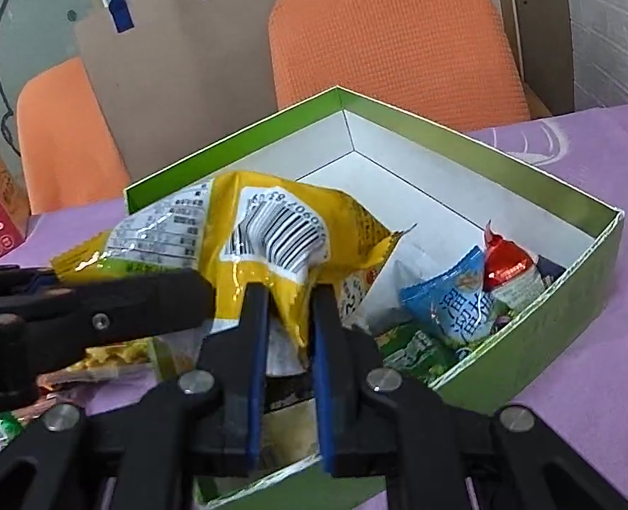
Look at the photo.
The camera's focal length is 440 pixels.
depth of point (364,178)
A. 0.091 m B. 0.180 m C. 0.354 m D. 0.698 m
C. 0.354 m
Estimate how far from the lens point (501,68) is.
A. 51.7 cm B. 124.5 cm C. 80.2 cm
A. 51.7 cm
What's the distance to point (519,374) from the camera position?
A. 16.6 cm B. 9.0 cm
A. 16.6 cm
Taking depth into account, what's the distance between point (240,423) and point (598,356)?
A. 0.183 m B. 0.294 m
A. 0.183 m
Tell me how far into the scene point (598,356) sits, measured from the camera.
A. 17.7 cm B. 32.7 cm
A. 17.7 cm
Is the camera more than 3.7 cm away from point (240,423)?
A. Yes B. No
A. Yes
